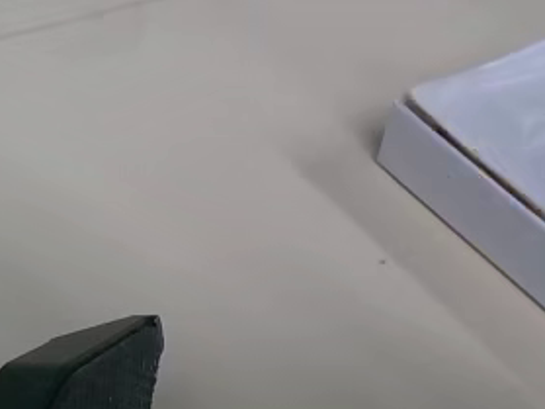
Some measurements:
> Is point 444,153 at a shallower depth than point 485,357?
No
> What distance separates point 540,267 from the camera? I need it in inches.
7.4 inches
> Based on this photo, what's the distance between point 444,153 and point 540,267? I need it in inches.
1.6 inches
